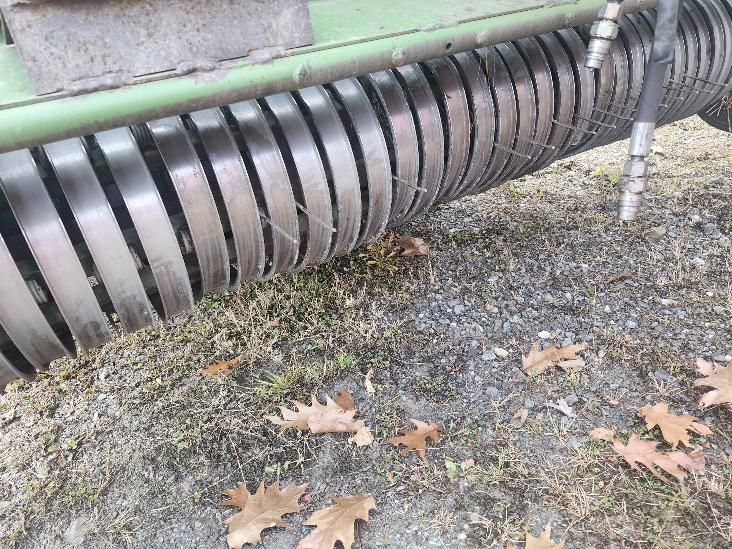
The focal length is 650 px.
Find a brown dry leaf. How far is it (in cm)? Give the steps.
Location: (320, 418)
Endpoints: (265, 415), (369, 429)
Span in pixels = sqrt((369 - 265)^2 + (429 - 415)^2) = 105 px
Real span ≈ 15.5 cm
Distance = focal length * real span / span in pixels = 650 * 15.5 / 105 = 96.0 cm
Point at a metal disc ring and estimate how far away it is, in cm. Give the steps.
Location: (148, 221)
Endpoints: (113, 130), (182, 312)
Span in pixels = sqrt((182 - 113)^2 + (312 - 130)^2) = 195 px
Real span ≈ 24.4 cm
Distance = focal length * real span / span in pixels = 650 * 24.4 / 195 = 81.3 cm
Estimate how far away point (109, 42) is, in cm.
68.4
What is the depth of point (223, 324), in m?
1.179
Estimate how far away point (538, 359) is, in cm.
101.8
